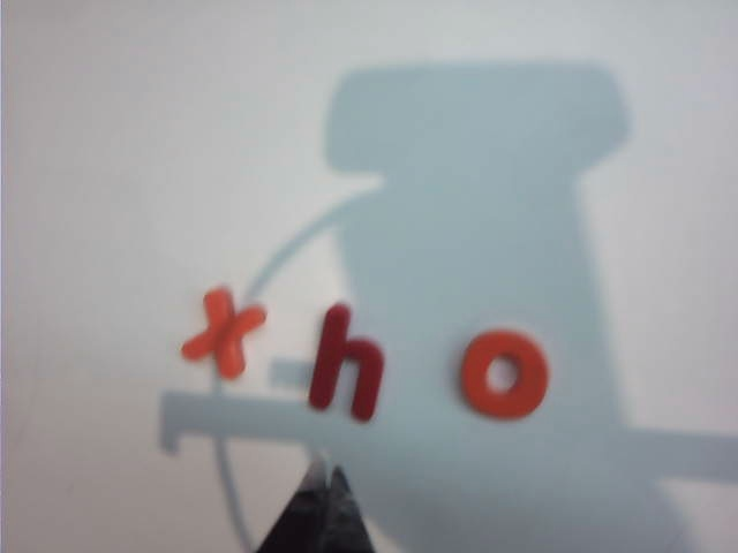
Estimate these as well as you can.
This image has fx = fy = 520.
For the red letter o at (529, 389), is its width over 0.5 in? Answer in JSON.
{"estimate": true}
